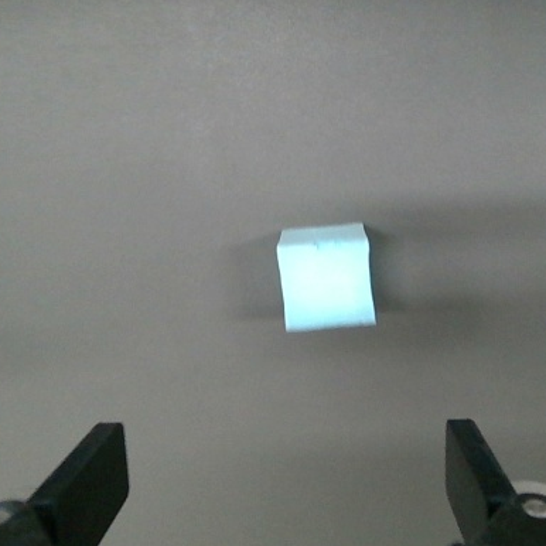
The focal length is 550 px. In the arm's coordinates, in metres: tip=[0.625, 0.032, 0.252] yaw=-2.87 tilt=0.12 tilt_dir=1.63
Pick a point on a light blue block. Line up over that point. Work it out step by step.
Light blue block: at (323, 260)
Spot straight below the gripper: (314, 282)
Error right in the image: about 0.006 m
Error up in the image: about 0.014 m
Image right, in the arm's axes = (cos(yaw), sin(yaw)) = (cos(-2.87), sin(-2.87)) = (-0.963, -0.268)
Image up, in the arm's axes = (-sin(yaw), cos(yaw)) = (0.268, -0.963)
Move = error right * image right + error up * image up = 0.006 * (-0.963, -0.268) + 0.014 * (0.268, -0.963) = (-0.002, -0.015) m
Target = tip + move = (0.625, 0.032) + (-0.002, -0.015) = (0.623, 0.017) m
Length of the move = sqrt((-0.002)^2 + (-0.015)^2) = 0.015 m
Already lined up (within 0.02 m)? 0.015 < 0.02, so yes
